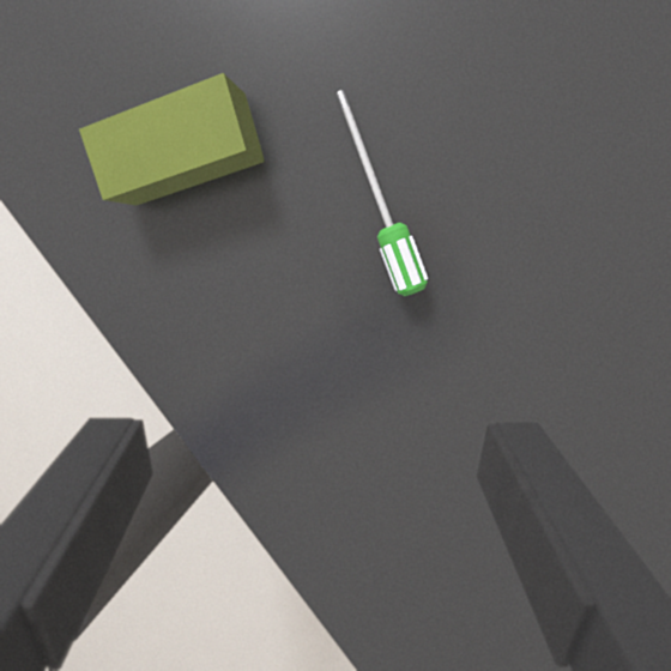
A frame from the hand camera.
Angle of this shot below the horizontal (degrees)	76
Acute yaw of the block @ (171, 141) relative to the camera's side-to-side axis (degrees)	16
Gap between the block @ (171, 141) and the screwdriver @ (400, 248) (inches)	2.2
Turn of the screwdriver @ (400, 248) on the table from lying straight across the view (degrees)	68
